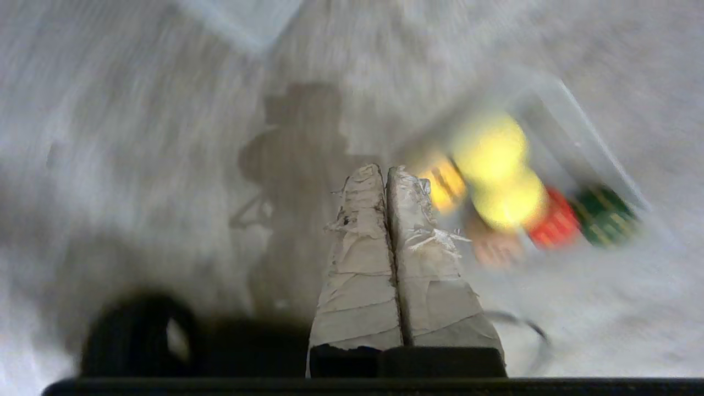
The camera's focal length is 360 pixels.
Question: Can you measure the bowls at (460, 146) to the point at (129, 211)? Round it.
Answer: No bowls in view

Question: Pick the farther one: the point at (606, 354) or the blurred box at (583, 126).
Answer: The point at (606, 354)

Question: Compute the depth of the point at (215, 273) in camera coordinates. Round it.
Answer: 18 in

